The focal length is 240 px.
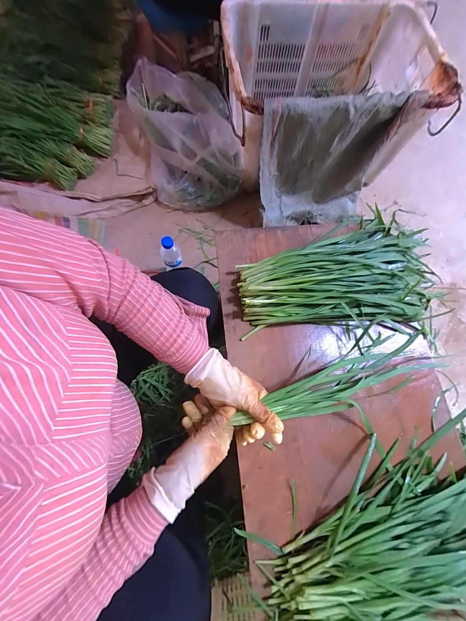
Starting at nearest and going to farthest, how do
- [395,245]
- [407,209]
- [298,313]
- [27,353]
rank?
[27,353], [298,313], [395,245], [407,209]

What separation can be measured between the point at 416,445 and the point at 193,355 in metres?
0.456

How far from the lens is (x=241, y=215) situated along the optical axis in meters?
1.044

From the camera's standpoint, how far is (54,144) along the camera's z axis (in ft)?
3.046

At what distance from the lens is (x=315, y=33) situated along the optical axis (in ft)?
2.771

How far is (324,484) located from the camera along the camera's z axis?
411 mm

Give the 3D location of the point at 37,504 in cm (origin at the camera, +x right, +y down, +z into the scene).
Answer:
(-14.3, 14.3, 17.7)

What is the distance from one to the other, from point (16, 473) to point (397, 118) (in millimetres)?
1071

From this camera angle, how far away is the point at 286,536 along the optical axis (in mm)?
387

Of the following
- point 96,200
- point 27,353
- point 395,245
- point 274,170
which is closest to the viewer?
point 27,353

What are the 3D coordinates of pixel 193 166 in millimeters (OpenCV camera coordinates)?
(-148, -548, 929)

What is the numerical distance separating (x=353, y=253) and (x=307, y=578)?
558 millimetres

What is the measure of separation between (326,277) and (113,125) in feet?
3.872

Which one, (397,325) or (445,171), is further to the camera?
(445,171)

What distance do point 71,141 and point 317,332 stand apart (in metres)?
1.158

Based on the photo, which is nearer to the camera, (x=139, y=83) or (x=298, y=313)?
(x=298, y=313)

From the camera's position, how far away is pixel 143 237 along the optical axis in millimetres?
959

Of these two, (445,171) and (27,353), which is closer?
(27,353)

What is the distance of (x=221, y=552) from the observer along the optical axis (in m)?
0.611

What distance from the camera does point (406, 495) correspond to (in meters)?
0.399

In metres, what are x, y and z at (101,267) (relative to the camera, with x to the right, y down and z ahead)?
(-0.152, -0.049, 0.282)

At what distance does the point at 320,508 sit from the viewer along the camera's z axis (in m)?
0.399

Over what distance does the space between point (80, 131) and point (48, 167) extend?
191 millimetres
